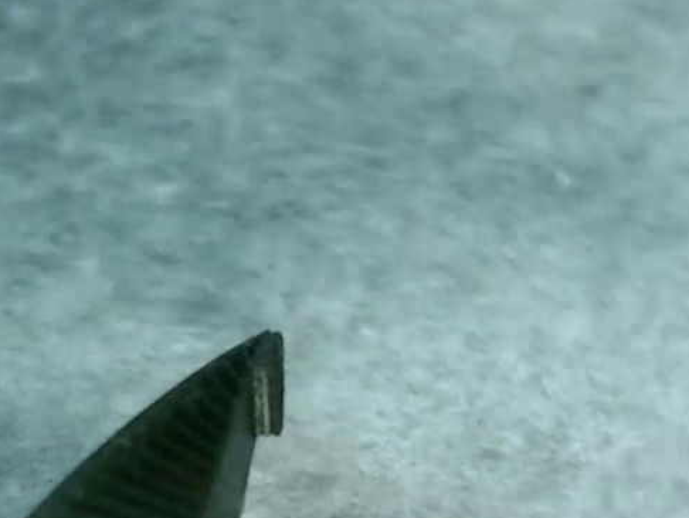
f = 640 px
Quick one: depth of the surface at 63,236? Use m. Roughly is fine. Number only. 0.12
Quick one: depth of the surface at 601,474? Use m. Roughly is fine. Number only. 0.14
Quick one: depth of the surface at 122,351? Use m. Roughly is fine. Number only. 0.13
